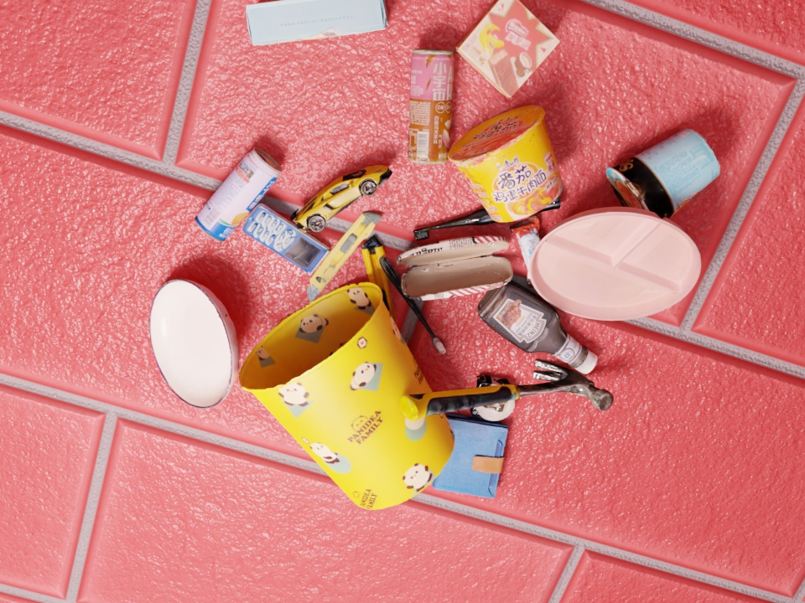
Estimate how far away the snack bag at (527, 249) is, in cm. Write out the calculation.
Edges: (510, 226), (529, 277)
Physical size across the view: about 7.8 cm
Size in pixels = sqrt((529 - 510)^2 + (277 - 226)^2) = 54 px
Focal length: about 770 px
Distance from the camera = focal length * physical size / size in pixels = 770 * 7.8 / 54 = 111.2 cm
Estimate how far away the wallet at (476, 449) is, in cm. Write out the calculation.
Edges: (478, 417), (462, 493)
Physical size across the view: about 12.4 cm
Size in pixels = sqrt((478 - 462)^2 + (493 - 417)^2) = 78 px
Distance from the camera = focal length * physical size / size in pixels = 770 * 12.4 / 78 = 122.4 cm
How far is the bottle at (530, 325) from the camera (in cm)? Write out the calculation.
Edges: (500, 287), (583, 374)
Physical size across the view: about 18.0 cm
Size in pixels = sqrt((583 - 500)^2 + (374 - 287)^2) = 120 px
Distance from the camera = focal length * physical size / size in pixels = 770 * 18.0 / 120 = 115.5 cm
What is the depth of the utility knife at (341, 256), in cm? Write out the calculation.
Edges: (379, 212), (307, 294)
Physical size across the view: about 16.0 cm
Size in pixels = sqrt((379 - 307)^2 + (294 - 212)^2) = 109 px
Distance from the camera = focal length * physical size / size in pixels = 770 * 16.0 / 109 = 113.0 cm
